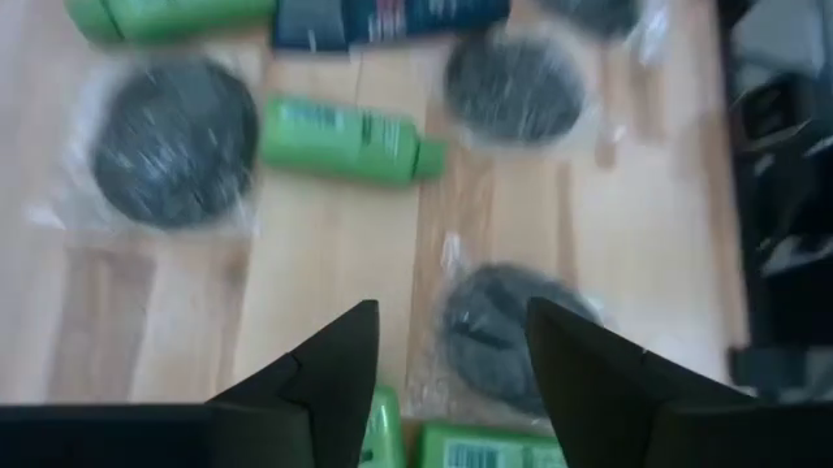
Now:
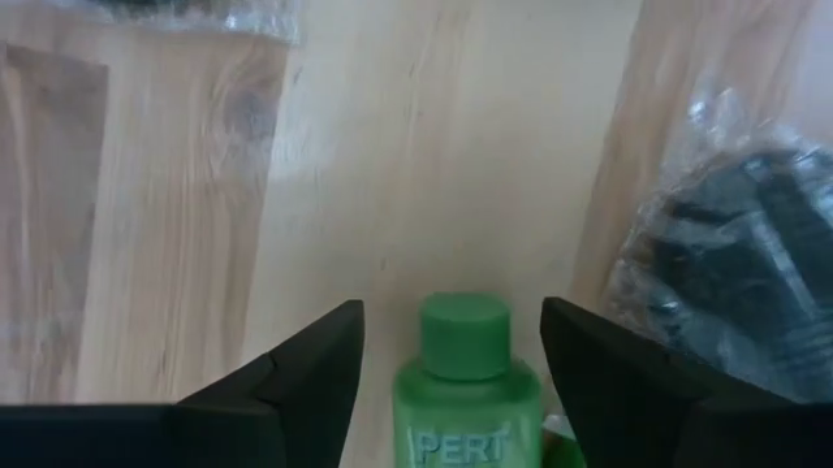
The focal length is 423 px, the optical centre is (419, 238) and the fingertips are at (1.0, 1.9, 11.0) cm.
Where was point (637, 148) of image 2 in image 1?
[429, 272]
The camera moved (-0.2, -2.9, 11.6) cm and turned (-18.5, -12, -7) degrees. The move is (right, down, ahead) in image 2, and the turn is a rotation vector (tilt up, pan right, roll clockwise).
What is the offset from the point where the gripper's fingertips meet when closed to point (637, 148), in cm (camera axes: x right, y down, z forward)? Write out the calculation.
In image 1: (429, 272)
Lens distortion: small
Corrected for the turn = (429, 272) rotated by (18.5, 12, 7) degrees = (526, 139)
Shift in x = 526 − 637 = -111 px
Pixels from centre = 526 − 419 = 107 px
Depth = (focal length × move right − pixels from centre × move ahead) ÷ shift = (423 × (-0.2) − 107 × 11.6) ÷ (-111) = (-84.6 − 1241.2) ÷ (-111) = -1325.8 ÷ (-111) = 11.9 cm
Right of the camera = (x − centre x) × depth ÷ focal length = (637 − 419) × 11.9 ÷ 423 = 6.1 cm
Down from the camera = (y − centre y) × depth ÷ focal length = (148 − 238) × 11.9 ÷ 423 = -2.5 cm
Offset = (right, down, depth) − fingertips = (6.1, -2.5, 11.9) − (1.0, 1.9, 11.0) = (5.1, -4.4, 0.9) cm
Is that point where the fingertips would close? no
